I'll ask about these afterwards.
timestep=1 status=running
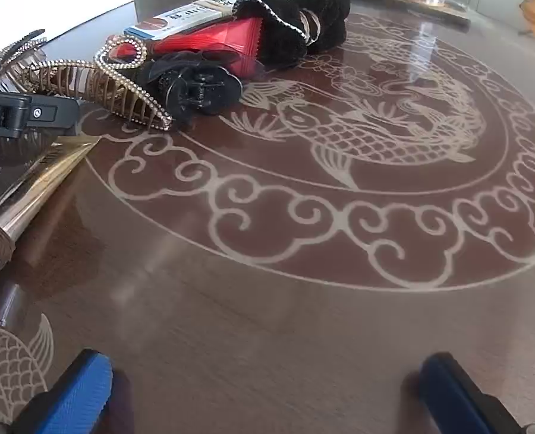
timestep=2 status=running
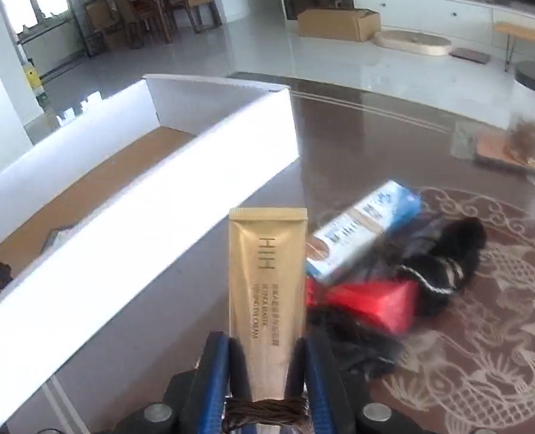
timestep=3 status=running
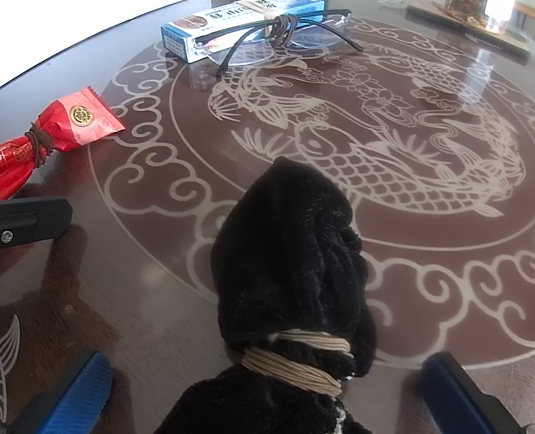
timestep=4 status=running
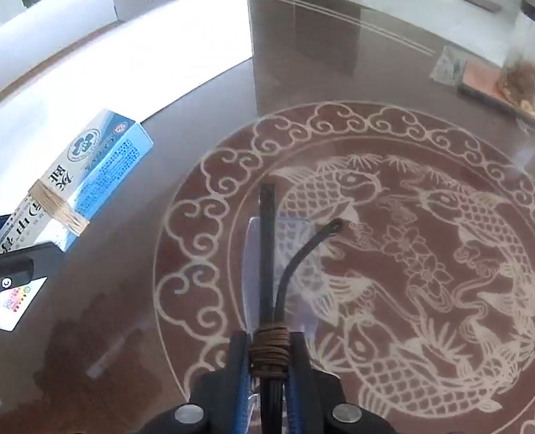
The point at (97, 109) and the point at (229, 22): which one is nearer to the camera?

The point at (97, 109)

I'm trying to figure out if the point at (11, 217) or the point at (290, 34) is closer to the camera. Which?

The point at (11, 217)

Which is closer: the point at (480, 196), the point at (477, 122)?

The point at (480, 196)

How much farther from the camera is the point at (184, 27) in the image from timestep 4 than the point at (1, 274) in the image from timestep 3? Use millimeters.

182 millimeters

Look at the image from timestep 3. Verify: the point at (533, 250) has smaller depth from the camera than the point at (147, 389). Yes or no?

No

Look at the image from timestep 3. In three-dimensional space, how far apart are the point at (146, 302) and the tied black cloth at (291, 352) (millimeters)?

67 millimeters

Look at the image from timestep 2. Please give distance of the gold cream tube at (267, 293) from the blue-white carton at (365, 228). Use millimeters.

235 millimeters

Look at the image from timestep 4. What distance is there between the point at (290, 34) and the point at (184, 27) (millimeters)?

173 millimeters

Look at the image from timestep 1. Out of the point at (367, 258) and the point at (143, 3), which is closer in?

The point at (367, 258)

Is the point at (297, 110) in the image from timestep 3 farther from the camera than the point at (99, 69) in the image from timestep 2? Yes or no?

No

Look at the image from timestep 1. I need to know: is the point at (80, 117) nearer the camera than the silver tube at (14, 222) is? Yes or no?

No

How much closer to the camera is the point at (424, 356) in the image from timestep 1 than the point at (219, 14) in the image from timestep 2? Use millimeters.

3923 millimeters

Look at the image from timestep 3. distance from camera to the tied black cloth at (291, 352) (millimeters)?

82 millimeters

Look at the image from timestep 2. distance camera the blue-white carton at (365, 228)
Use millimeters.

332 millimeters

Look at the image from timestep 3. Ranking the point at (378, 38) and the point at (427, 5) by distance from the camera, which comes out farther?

The point at (427, 5)

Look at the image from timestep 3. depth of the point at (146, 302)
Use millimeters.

126 millimeters

